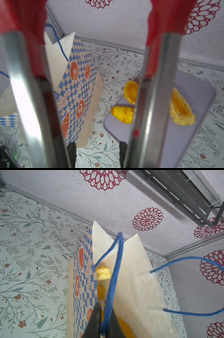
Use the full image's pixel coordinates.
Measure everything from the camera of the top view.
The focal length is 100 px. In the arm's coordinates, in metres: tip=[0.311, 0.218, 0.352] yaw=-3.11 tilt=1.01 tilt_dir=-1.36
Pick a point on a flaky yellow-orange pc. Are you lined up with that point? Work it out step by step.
Flaky yellow-orange pc: pixel (181, 109)
Where the gripper would land if lowered straight down: (121, 150)
Error right in the picture ≈ 0.214 m
Error up in the picture ≈ 0.111 m
Picture right, in the arm's axes = (cos(yaw), sin(yaw)) = (cos(-3.11), sin(-3.11)) = (-1.000, -0.032)
Picture up, in the arm's axes = (-sin(yaw), cos(yaw)) = (0.032, -1.000)
Move = error right * picture right + error up * picture up = 0.214 * (-1.000, -0.032) + 0.111 * (0.032, -1.000) = (-0.210, -0.118) m
Goal = tip + move = (0.311, 0.218) + (-0.210, -0.118) = (0.101, 0.100) m
Length of the move = sqrt((-0.210)^2 + (-0.118)^2) = 0.241 m
Lined up (within 0.02 m)? 0.241 >= 0.02, so no
